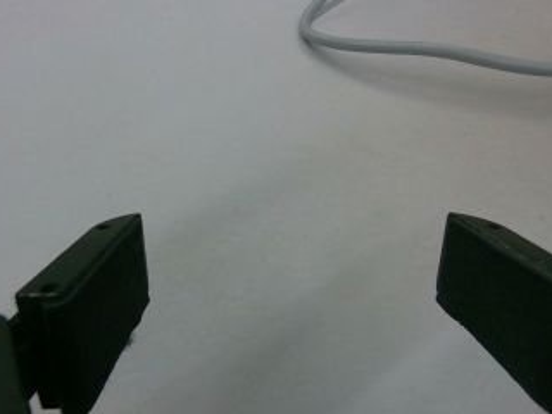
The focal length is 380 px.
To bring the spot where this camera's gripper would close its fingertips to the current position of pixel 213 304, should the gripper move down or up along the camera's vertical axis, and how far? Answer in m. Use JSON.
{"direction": "down", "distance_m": 0.035}

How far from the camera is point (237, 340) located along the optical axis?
6.02 inches

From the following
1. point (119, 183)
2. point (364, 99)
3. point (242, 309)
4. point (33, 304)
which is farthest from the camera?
point (364, 99)

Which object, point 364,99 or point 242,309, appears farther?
point 364,99

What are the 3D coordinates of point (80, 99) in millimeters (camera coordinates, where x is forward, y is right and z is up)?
(237, -126, 70)

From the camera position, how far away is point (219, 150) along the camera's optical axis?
0.207 m

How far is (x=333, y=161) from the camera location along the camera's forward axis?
199mm

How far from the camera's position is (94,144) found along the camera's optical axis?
0.216 metres

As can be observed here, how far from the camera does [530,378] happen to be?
0.247ft

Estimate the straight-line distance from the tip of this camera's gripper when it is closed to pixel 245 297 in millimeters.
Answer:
61

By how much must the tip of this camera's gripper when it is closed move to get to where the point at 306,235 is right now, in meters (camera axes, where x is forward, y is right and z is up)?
(0.063, 0.008, -0.006)

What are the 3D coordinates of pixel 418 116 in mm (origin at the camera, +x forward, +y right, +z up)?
(211, 79, 51)

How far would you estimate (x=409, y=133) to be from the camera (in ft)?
0.674

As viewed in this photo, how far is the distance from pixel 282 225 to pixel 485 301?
10.6 cm

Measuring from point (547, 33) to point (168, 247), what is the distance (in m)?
0.267

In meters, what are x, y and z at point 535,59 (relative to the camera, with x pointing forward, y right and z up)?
(0.230, 0.157, 0.089)

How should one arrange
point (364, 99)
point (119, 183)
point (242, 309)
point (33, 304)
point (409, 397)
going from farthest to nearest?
point (364, 99) > point (119, 183) > point (242, 309) > point (409, 397) > point (33, 304)

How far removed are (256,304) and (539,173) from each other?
0.500 feet

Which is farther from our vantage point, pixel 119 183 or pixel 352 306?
pixel 119 183

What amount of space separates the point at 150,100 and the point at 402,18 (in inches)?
7.09

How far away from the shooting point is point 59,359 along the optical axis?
0.064 meters

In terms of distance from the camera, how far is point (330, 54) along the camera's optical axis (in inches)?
9.61

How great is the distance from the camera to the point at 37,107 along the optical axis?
235 mm

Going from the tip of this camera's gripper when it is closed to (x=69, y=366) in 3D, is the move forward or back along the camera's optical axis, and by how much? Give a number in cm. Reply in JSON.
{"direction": "back", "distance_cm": 4.9}

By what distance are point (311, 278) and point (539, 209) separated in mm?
112

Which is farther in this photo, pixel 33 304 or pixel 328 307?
pixel 328 307

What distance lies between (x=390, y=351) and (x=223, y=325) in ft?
0.223
